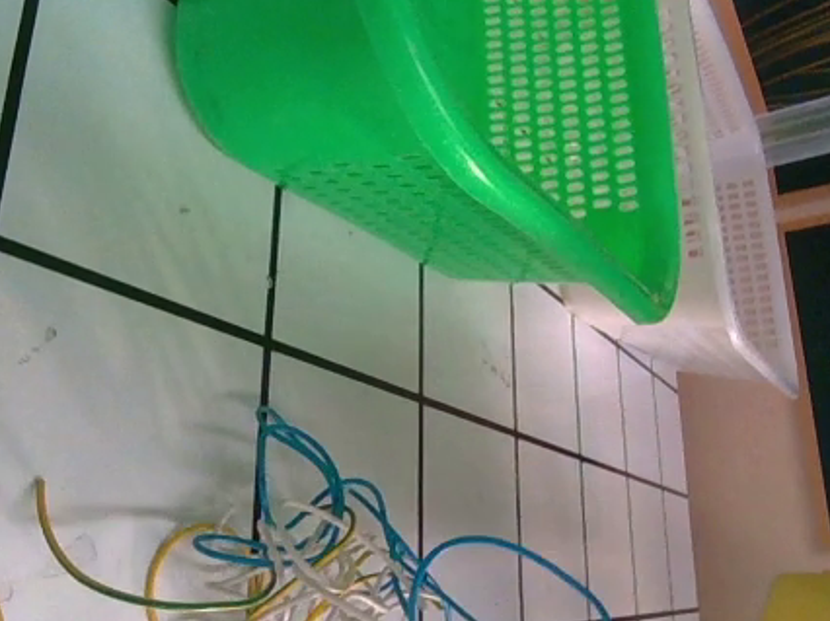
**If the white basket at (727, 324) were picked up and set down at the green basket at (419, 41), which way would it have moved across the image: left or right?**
left

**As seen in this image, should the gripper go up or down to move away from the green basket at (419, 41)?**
down

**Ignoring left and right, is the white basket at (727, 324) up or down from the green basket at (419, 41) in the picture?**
down

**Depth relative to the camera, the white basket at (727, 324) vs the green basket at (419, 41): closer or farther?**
farther

